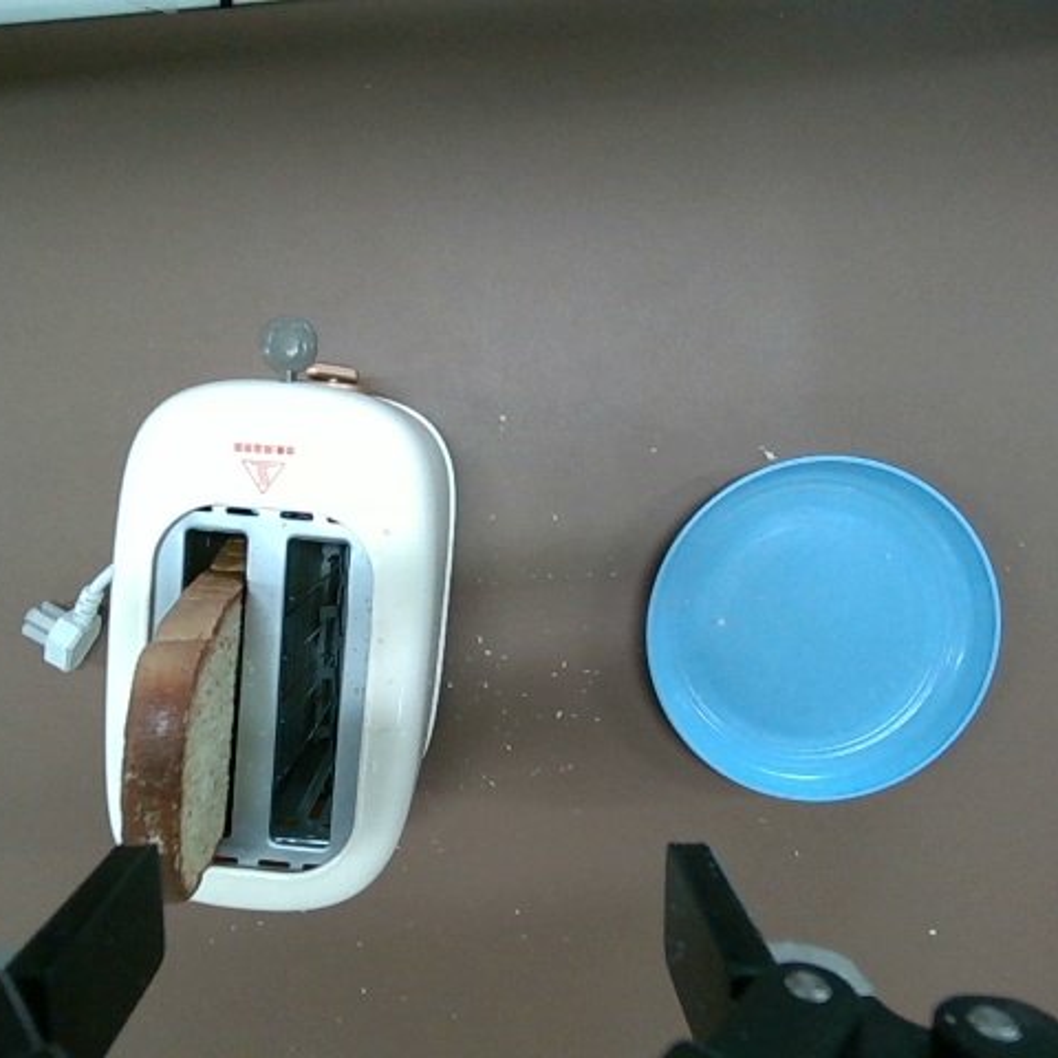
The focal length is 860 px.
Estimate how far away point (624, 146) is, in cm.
47.6
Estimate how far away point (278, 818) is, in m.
0.357
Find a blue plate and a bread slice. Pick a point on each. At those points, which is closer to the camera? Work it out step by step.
Blue plate: pixel (827, 607), depth ≈ 49.3 cm
Bread slice: pixel (177, 772), depth ≈ 27.2 cm
Compare the depths: 27.2 < 49.3
Closer: bread slice
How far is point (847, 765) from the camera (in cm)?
49.4
